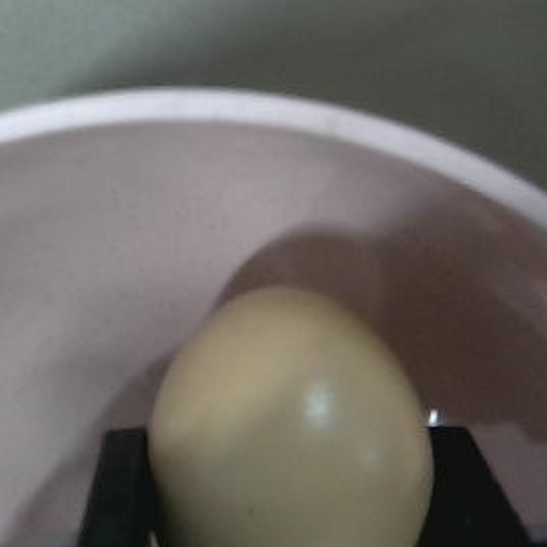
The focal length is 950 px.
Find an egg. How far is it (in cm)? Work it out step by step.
Location: (288, 421)
Edges: (152, 461), (429, 461)
Apparent span = 429 - 152 = 277 px
Real span: about 4.2 cm
Distance from the camera = focal length * real span / apparent span = 950 * 4.2 / 277 = 14.4 cm
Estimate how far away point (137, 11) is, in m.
0.166
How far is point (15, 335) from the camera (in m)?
0.170
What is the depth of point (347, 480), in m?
0.135
